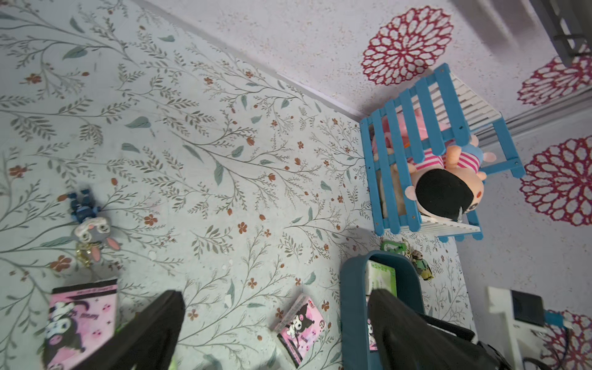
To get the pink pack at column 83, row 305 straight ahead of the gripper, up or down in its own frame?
down
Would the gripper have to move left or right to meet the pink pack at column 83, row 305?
left
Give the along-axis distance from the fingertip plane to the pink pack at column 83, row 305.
7.0 cm
